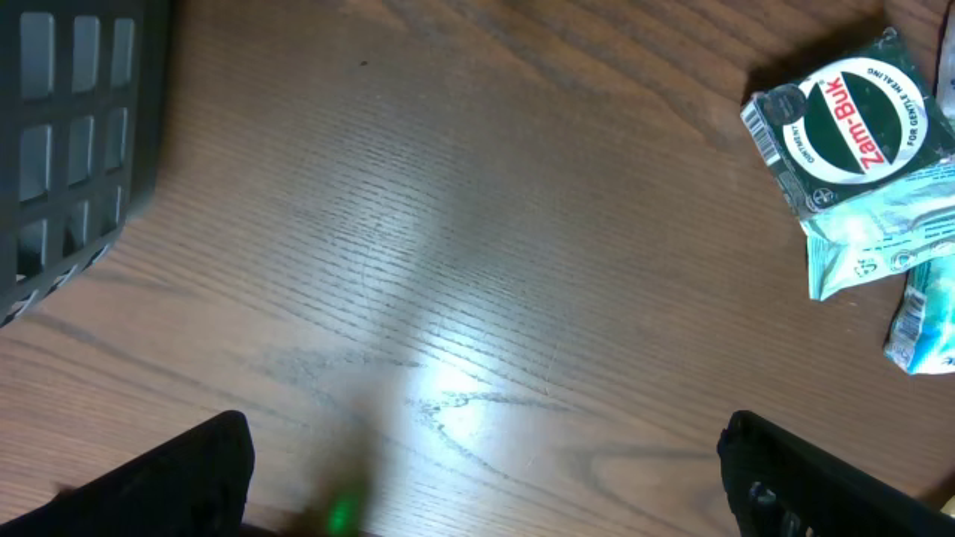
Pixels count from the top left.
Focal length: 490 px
Query: How far apart are the fingertips and the teal packet at column 919, row 348 (centimetres)? A rough figure will do.
Result: That's about 30 centimetres.
